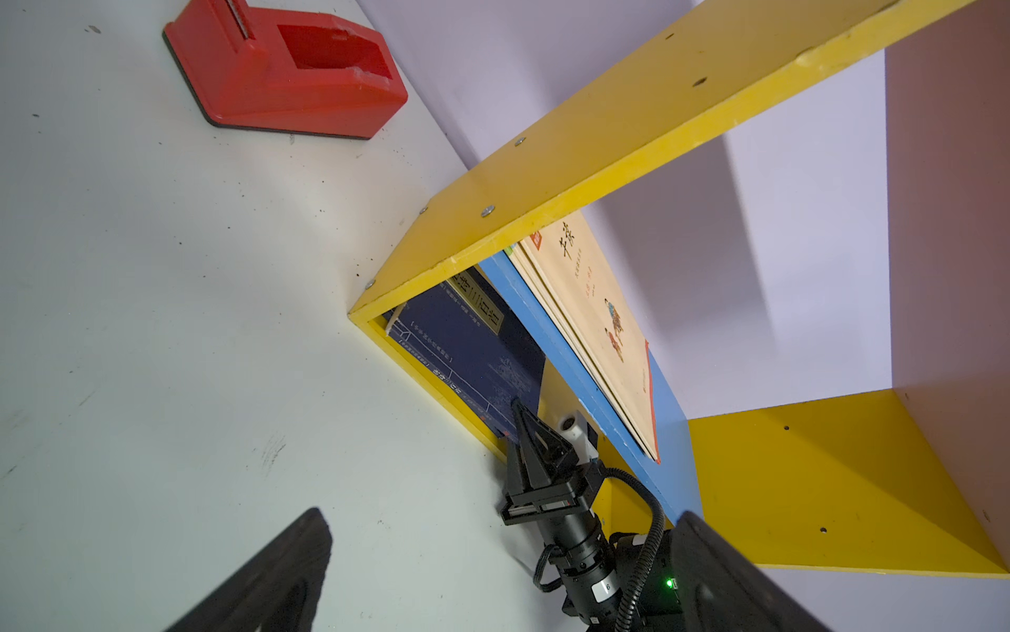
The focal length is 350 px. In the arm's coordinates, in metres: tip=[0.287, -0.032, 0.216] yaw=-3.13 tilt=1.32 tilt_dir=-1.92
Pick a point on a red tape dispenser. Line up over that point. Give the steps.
Red tape dispenser: at (279, 71)
Spot straight below the gripper: (203, 571)
Offset right in the image ≈ -0.102 m (as if seen from straight overhead; perspective puts the point's pixel right of the landing spot)
Offset up in the image ≈ 0.247 m
Image right, in the arm's axes = (cos(yaw), sin(yaw)) = (cos(-3.13), sin(-3.13)) = (-1.000, -0.012)
Image up, in the arm's axes = (-sin(yaw), cos(yaw)) = (0.012, -1.000)
Move = offset right · image right + offset up · image up = -0.102 · (-1.000, -0.012) + 0.247 · (0.012, -1.000) = (0.105, -0.246) m
Goal = tip + move = (0.287, -0.032) + (0.105, -0.246) = (0.392, -0.278) m
Length of the move = √(0.105² + (-0.246)²) = 0.267 m
Lined up already (within 0.02 m)? 0.267 ≥ 0.02, so no
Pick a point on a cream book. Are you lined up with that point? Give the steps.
Cream book: at (559, 259)
Spot straight below the gripper: (203, 571)
Offset right in the image ≈ 0.097 m
Offset up in the image ≈ 0.193 m
Image right, in the arm's axes = (cos(yaw), sin(yaw)) = (cos(-3.13), sin(-3.13)) = (-1.000, -0.012)
Image up, in the arm's axes = (-sin(yaw), cos(yaw)) = (0.012, -1.000)
Move = offset right · image right + offset up · image up = 0.097 · (-1.000, -0.012) + 0.193 · (0.012, -1.000) = (-0.095, -0.194) m
Goal = tip + move = (0.287, -0.032) + (-0.095, -0.194) = (0.192, -0.226) m
Length of the move = √((-0.095)² + (-0.194)²) = 0.216 m
Lined up (within 0.02 m)? 0.216 ≥ 0.02, so no
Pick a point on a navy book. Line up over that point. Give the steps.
Navy book: at (457, 327)
Spot straight below the gripper: (203, 571)
Offset right in the image ≈ 0.113 m
Offset up in the image ≈ 0.195 m
Image right, in the arm's axes = (cos(yaw), sin(yaw)) = (cos(-3.13), sin(-3.13)) = (-1.000, -0.012)
Image up, in the arm's axes = (-sin(yaw), cos(yaw)) = (0.012, -1.000)
Move = offset right · image right + offset up · image up = 0.113 · (-1.000, -0.012) + 0.195 · (0.012, -1.000) = (-0.111, -0.196) m
Goal = tip + move = (0.287, -0.032) + (-0.111, -0.196) = (0.176, -0.228) m
Length of the move = √((-0.111)² + (-0.196)²) = 0.225 m
Lined up already (within 0.02 m)? 0.225 ≥ 0.02, so no
